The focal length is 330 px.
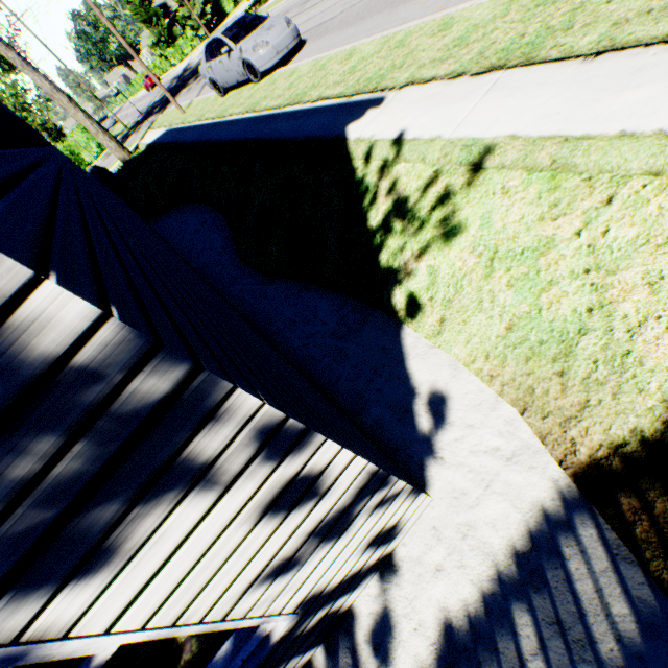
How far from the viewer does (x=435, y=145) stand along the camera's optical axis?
12.9 feet

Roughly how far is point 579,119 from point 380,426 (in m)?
3.46

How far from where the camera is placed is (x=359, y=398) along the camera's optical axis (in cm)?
398

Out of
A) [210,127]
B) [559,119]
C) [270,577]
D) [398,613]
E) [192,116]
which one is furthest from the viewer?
[192,116]

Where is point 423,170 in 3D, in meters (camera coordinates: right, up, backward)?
(1.10, 2.01, -4.10)

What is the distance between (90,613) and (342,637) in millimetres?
2346

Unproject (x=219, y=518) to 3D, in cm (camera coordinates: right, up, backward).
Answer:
(-52, -84, -152)

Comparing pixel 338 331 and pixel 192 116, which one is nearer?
pixel 338 331

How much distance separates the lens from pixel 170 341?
1.14 meters

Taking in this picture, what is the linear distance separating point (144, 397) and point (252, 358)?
3.75 feet

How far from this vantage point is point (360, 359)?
4.28 meters

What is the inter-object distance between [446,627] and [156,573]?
2.28 metres

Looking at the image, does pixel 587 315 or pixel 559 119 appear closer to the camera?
pixel 587 315

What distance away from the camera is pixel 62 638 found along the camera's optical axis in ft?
4.19

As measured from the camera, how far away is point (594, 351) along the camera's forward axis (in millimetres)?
2578

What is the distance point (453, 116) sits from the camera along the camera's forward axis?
161 inches

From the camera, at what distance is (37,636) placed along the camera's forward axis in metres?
1.22

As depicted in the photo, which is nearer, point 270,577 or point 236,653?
point 270,577

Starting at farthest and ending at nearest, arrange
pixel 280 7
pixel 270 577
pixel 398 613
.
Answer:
1. pixel 280 7
2. pixel 398 613
3. pixel 270 577

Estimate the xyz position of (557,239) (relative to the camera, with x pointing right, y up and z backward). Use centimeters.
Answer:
(194, 82, -289)

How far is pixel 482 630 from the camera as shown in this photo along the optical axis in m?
2.41

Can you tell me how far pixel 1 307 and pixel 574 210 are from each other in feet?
11.9

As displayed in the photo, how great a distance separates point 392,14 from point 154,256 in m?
8.73
